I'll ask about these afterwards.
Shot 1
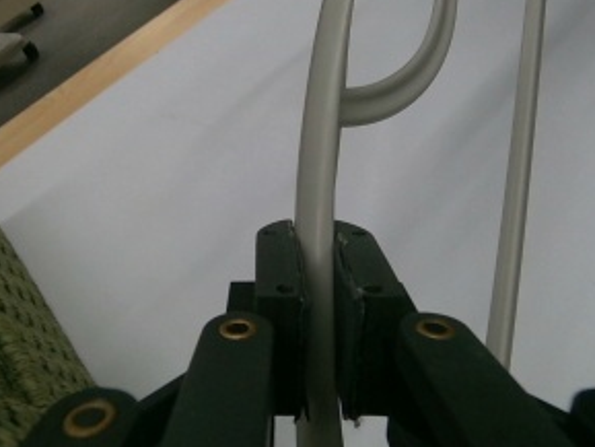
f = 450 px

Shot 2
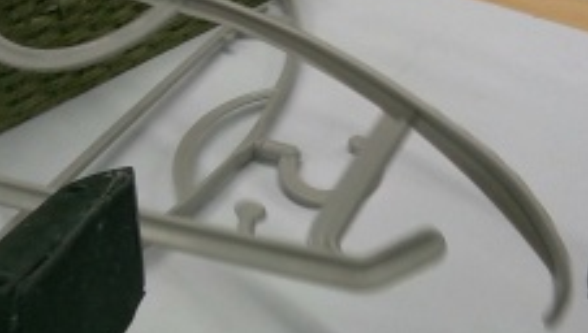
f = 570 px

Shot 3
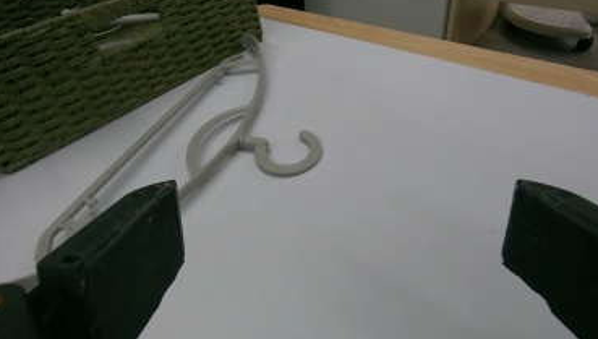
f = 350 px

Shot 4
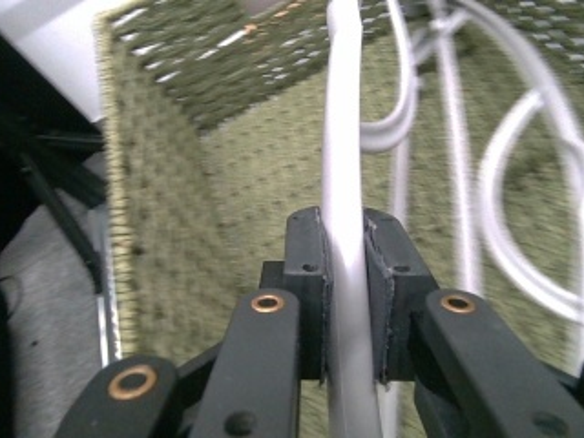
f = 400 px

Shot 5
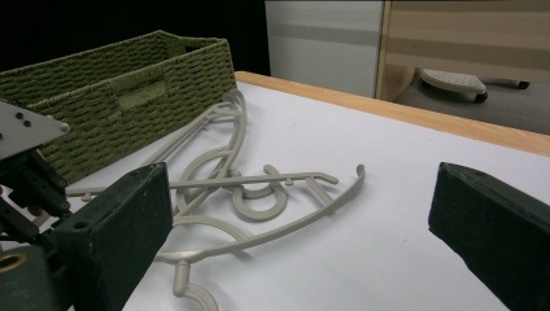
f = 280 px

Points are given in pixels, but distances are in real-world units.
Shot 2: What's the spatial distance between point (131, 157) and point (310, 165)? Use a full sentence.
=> Point (131, 157) and point (310, 165) sit about 0.12 m from each other.
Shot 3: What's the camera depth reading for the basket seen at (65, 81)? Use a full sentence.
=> Measured from the camera, the basket seen at (65, 81) is 0.38 m away.
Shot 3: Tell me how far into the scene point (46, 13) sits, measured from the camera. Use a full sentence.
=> The photo places point (46, 13) at a depth of 0.55 m.
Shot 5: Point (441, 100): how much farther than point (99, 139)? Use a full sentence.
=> The extra depth of point (441, 100) over point (99, 139) is 1.28 m.
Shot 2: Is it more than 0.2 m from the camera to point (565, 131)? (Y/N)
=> Y
